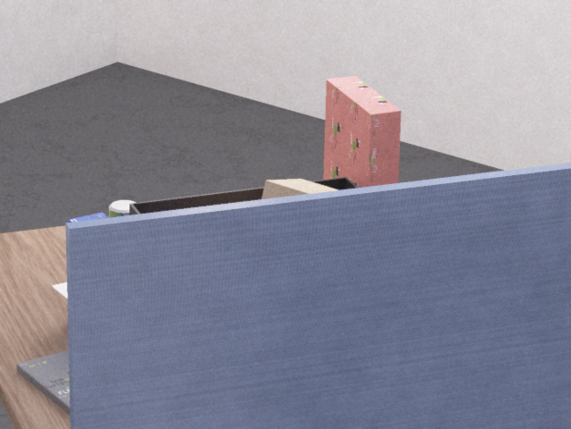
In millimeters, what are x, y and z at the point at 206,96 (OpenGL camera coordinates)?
(-257, 385, -6652)

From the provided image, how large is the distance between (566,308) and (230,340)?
1.650 ft

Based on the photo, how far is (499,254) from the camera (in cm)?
282.2

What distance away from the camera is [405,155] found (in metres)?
6.189

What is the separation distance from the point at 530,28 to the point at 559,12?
0.371 ft

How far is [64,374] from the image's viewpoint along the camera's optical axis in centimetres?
322.5

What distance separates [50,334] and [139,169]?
8.772 ft

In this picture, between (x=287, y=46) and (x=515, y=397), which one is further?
(x=287, y=46)

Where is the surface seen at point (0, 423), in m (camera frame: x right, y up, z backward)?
(-0.640, -0.468, -4.582)

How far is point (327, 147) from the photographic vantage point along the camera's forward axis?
3.708 metres

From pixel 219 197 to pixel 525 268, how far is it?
2.689 ft

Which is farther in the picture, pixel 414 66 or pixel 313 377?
pixel 414 66

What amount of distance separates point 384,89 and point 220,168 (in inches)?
23.51

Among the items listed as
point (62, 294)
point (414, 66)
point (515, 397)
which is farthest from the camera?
point (414, 66)

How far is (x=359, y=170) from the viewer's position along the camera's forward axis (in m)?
3.581

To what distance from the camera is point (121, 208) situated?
11.624ft

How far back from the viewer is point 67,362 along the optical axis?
10.703ft

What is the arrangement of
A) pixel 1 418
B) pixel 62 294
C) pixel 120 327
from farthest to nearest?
pixel 1 418 → pixel 62 294 → pixel 120 327

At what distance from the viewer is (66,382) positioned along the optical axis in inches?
125.85

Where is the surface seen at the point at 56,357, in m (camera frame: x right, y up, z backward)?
(-0.368, -0.229, -3.279)

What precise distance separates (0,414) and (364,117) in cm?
147.6

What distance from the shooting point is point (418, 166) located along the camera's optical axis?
6101mm

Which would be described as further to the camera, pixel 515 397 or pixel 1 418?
pixel 1 418
